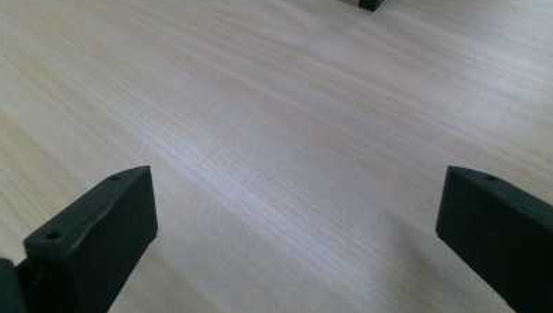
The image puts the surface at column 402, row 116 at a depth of 5.7 inches.
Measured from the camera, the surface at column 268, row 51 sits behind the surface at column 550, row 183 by 1.8 inches.
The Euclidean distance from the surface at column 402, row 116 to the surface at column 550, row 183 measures 2.5 inches.
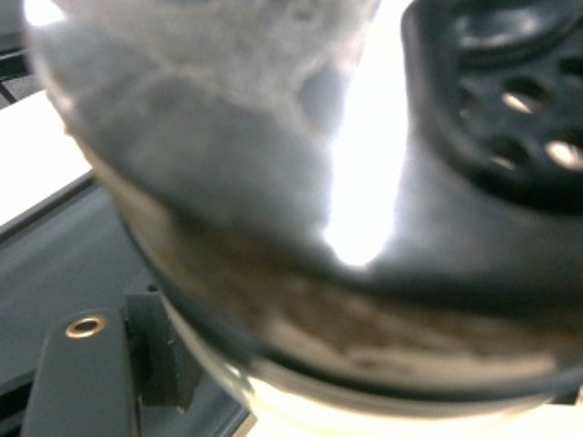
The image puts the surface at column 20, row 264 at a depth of 10.6 inches.
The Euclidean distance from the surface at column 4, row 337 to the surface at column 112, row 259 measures 2.9 inches.
